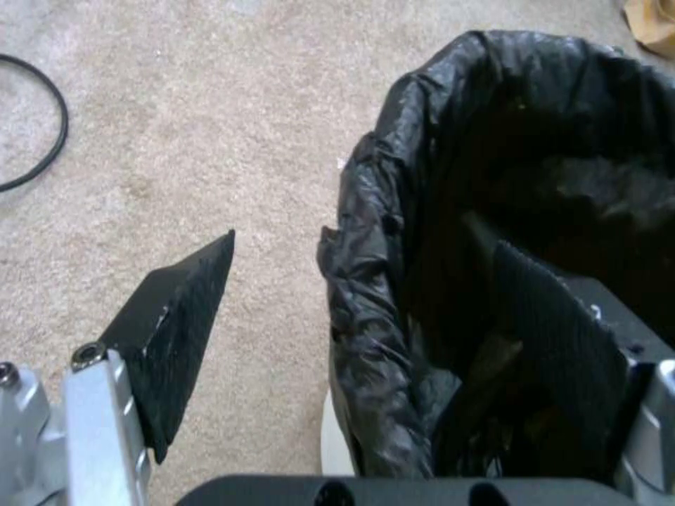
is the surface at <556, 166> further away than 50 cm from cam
No.

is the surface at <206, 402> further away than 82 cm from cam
No.

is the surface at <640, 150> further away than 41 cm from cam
No.

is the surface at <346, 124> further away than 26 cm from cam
Yes.

